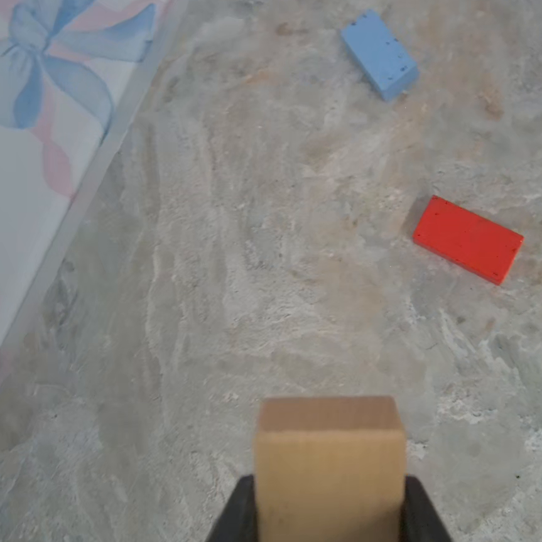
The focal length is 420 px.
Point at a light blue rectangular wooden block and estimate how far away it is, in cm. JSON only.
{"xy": [391, 70], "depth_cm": 29.6}
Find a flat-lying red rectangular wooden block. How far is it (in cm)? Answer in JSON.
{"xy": [454, 233], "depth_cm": 26.1}
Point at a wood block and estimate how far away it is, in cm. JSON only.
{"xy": [333, 442], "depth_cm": 8.2}
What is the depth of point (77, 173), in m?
0.389
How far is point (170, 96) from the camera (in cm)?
36.6
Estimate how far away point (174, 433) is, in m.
0.303
